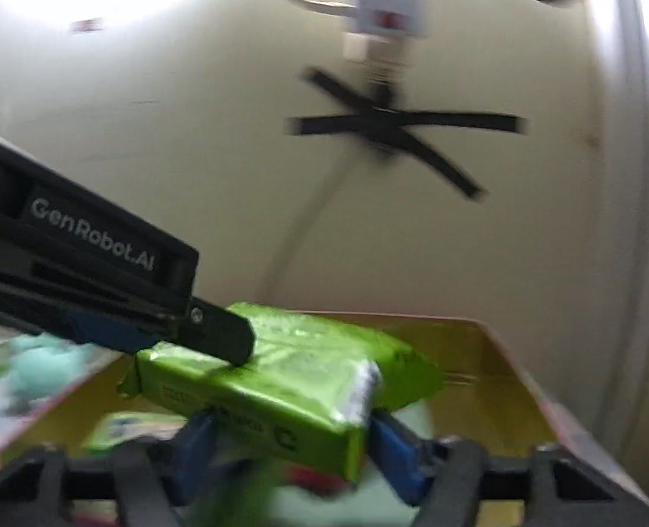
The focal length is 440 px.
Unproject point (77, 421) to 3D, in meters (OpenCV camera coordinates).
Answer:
(-0.160, 0.099, 0.244)

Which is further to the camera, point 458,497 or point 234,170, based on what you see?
point 234,170

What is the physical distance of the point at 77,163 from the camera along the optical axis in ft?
1.34

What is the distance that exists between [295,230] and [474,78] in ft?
0.79

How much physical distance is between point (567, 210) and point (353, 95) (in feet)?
0.84

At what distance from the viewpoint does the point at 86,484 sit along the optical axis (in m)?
0.07

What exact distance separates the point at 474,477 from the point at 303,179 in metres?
0.37

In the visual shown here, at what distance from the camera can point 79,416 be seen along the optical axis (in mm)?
247

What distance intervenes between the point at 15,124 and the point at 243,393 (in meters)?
0.47

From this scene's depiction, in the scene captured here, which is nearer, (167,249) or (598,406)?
(167,249)

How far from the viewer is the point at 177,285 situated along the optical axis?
0.09 metres

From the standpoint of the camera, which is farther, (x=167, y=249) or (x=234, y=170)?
(x=234, y=170)

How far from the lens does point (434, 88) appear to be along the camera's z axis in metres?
0.41

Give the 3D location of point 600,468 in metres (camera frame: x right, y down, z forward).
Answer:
(0.213, 0.146, 0.262)

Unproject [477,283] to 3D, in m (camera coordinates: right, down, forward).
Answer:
(0.161, 0.018, 0.448)

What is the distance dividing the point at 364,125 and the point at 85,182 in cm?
28.8

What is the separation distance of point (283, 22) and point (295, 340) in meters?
0.36

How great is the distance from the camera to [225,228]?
430 millimetres

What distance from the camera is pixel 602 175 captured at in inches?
16.40

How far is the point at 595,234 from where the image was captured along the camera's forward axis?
43.4 cm

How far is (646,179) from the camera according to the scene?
14.94 inches
